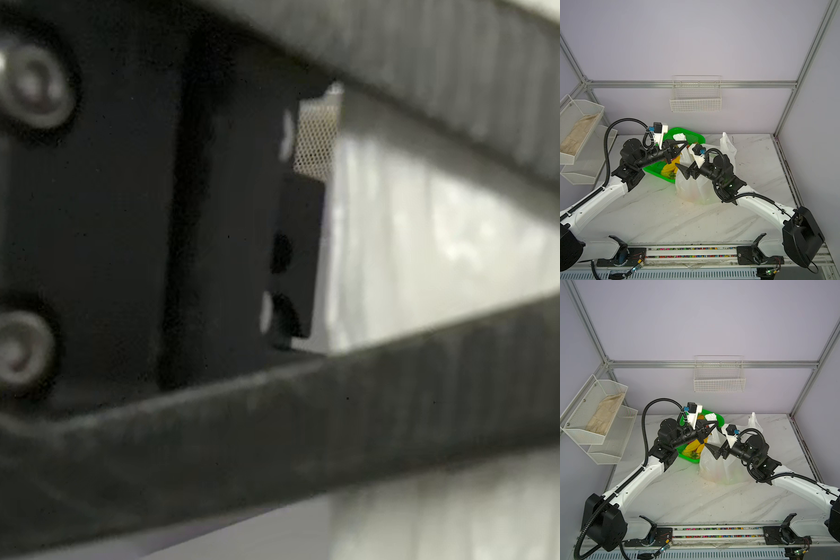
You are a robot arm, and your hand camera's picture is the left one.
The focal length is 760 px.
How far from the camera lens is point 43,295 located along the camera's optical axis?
0.074 meters

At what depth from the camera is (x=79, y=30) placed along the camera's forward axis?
0.073 m

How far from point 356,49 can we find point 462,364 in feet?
0.079

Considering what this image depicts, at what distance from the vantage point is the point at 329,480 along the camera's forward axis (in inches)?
2.41

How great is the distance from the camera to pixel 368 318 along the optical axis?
6.7 centimetres

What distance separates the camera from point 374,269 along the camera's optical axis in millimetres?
67

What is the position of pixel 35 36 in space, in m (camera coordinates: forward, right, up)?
(0.073, -0.019, 0.018)

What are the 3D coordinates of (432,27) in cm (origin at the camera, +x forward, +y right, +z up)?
(6.0, 1.2, 1.8)

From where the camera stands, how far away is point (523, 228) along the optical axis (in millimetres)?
60

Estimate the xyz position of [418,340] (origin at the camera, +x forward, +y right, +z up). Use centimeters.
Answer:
(5.9, 1.1, -0.4)

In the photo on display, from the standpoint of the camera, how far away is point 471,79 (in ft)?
0.193

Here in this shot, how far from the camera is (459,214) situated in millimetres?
63

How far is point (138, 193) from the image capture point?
79mm
